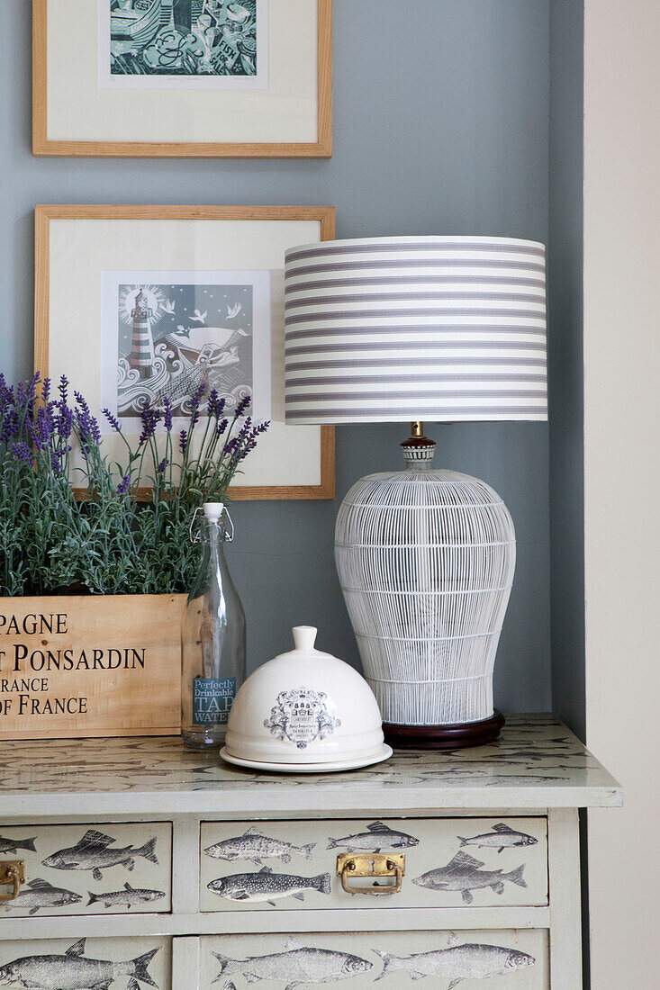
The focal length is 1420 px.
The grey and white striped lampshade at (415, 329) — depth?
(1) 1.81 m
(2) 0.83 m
1

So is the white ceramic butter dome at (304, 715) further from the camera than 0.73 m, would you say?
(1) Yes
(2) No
1

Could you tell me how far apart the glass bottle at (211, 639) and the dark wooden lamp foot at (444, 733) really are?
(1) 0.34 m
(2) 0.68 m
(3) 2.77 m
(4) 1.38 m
1

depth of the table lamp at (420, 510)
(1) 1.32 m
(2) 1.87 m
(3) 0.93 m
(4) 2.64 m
2

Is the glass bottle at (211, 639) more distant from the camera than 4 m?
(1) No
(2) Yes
1

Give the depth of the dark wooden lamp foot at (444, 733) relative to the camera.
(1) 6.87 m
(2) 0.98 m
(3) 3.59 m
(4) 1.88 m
4

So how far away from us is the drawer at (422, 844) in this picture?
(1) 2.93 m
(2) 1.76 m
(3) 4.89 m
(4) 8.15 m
2

